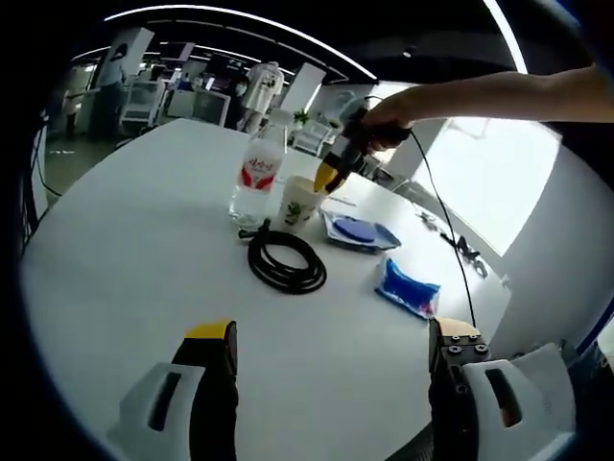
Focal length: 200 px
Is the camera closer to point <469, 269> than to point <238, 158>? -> No.
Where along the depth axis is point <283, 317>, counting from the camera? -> Its depth is about 7.8 inches.
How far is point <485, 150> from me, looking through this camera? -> Somewhere near 73.4 inches.
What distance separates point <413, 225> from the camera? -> Point <413, 225> sits about 35.0 inches away.
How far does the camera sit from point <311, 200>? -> Somewhere near 12.2 inches.
